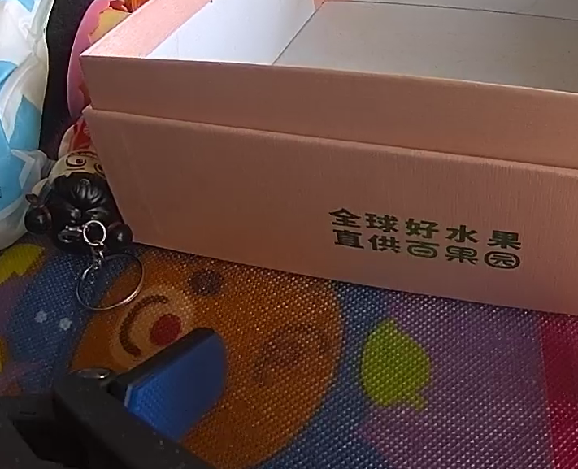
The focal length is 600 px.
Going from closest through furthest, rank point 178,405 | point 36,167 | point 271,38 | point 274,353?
point 178,405, point 274,353, point 36,167, point 271,38

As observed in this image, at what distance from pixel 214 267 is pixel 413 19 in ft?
0.59

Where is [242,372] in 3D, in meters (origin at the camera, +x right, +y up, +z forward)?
(-0.013, -0.037, 0.160)

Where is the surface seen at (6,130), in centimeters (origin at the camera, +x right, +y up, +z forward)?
(-10.1, 3.4, 19.5)

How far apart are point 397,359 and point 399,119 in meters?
0.06

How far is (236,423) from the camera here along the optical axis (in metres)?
0.15

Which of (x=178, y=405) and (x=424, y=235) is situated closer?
(x=178, y=405)

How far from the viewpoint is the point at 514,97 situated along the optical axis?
11.7cm

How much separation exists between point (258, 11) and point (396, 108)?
5.60 inches

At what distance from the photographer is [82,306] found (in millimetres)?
185

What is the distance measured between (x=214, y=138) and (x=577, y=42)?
7.80 inches

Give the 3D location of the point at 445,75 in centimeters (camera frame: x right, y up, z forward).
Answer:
(6.6, 6.9, 25.0)

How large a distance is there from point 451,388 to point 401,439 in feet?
0.06

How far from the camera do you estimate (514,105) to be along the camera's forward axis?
11.8 centimetres

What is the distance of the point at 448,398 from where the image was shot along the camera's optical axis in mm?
144

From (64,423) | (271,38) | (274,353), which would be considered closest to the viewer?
(64,423)

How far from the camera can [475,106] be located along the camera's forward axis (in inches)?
4.81

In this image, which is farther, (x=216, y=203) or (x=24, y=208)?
(x=24, y=208)

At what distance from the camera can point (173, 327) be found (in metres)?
0.17

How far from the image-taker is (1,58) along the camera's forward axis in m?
0.20

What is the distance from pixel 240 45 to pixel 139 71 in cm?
9.6

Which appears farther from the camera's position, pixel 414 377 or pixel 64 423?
pixel 414 377

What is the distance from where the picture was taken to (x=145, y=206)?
7.31 inches
